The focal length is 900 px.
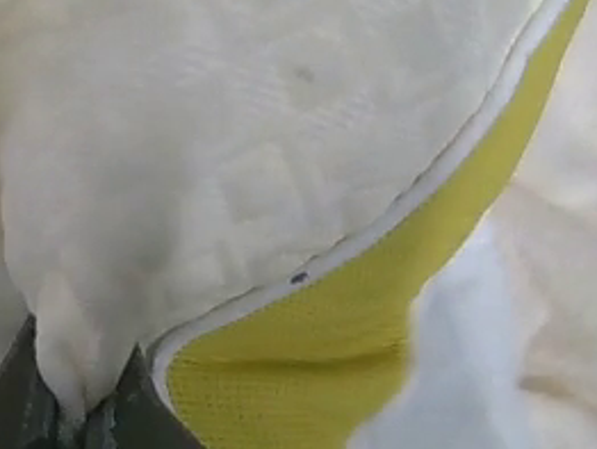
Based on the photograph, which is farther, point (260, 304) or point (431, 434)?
point (431, 434)

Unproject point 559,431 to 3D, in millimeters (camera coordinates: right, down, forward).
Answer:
(53, 43, 198)

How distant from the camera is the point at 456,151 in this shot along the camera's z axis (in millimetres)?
147

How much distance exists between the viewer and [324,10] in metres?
0.152

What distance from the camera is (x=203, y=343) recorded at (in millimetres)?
132

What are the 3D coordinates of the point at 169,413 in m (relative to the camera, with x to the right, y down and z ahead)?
(-0.015, 0.021, 0.100)

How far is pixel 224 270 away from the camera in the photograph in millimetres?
136

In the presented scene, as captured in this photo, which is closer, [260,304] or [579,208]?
[260,304]

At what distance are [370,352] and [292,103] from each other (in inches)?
1.77

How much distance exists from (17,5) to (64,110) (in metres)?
0.032

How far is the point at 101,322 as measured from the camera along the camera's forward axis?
0.427ft

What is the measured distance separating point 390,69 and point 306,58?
0.014 metres

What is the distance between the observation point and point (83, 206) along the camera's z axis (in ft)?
0.470

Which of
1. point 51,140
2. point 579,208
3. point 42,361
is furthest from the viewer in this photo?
point 579,208

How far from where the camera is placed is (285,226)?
0.140 meters

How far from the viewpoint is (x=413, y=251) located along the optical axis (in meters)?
0.149

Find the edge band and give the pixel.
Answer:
(356, 370)
